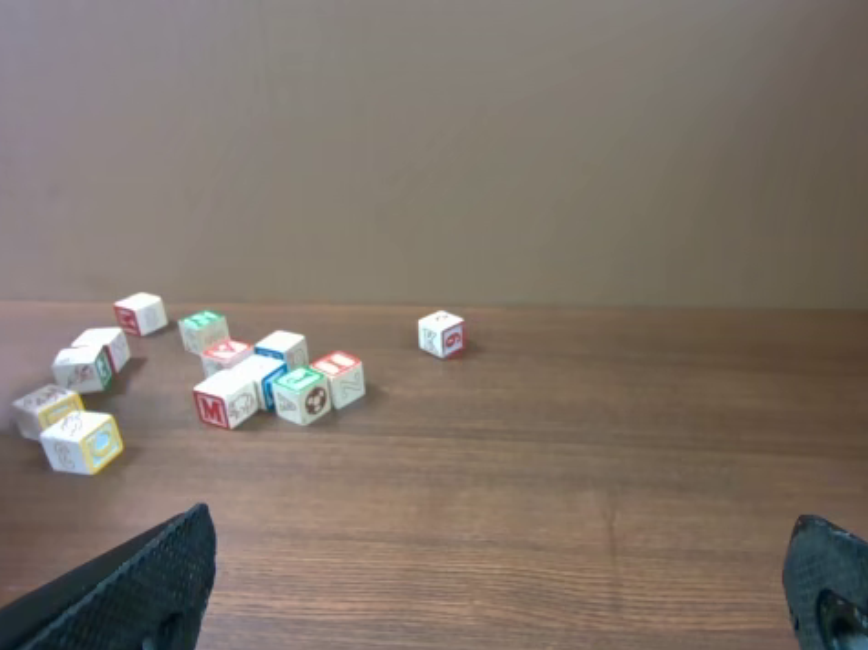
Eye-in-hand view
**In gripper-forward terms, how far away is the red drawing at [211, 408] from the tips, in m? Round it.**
Only counting the approach direction, the red drawing at [211, 408] is forward of the fingertip plane by 0.29 m.

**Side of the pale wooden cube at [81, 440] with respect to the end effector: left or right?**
With the gripper as reference, the pale wooden cube at [81, 440] sits to the left.

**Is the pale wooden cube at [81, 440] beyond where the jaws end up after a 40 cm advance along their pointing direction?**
No.

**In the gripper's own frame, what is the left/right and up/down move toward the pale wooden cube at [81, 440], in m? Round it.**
The alignment correction needed for the pale wooden cube at [81, 440] in the tool frame is 0.27 m left and 0.15 m down.

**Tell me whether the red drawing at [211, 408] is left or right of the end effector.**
The red drawing at [211, 408] lies to the gripper's left.

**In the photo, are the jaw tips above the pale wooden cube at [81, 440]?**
No.

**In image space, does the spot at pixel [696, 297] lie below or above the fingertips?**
The spot at pixel [696, 297] appears above the fingertips in the photo.

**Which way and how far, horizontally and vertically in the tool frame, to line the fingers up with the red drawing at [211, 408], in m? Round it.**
The sideways and vertical offset from the gripper's axis to the red drawing at [211, 408] is 0.21 m left and 0.16 m down.

